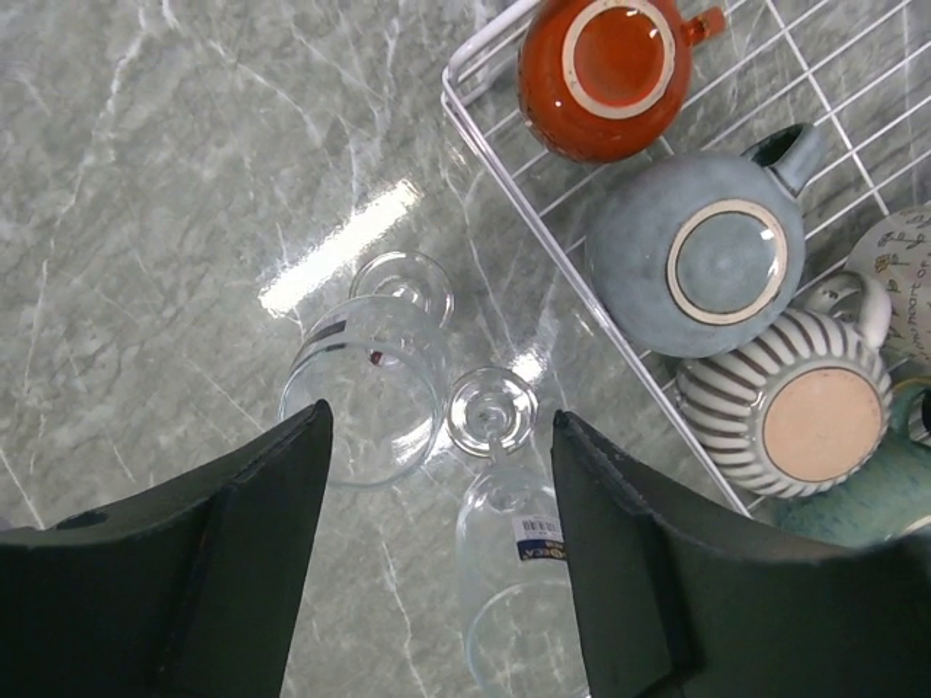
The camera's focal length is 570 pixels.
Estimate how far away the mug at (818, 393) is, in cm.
27.0
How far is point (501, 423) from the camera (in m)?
0.399
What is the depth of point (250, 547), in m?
0.096
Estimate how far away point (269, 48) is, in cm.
33.6
